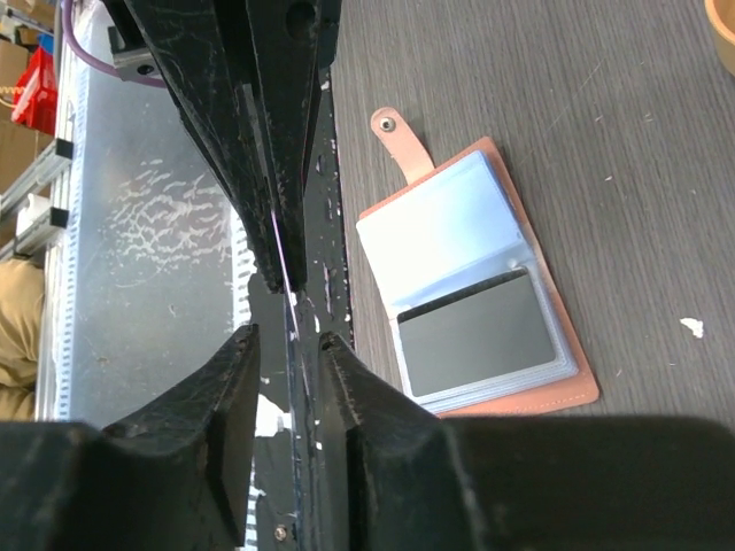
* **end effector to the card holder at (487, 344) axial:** 0.066 metres.
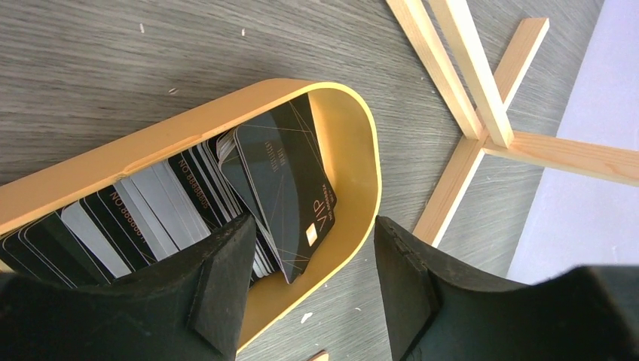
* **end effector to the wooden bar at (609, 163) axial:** 0.083 metres.
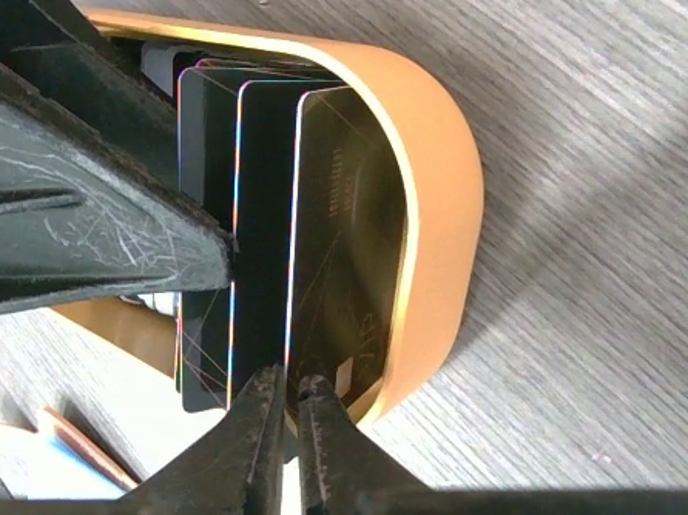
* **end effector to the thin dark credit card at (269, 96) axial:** 0.037 metres.
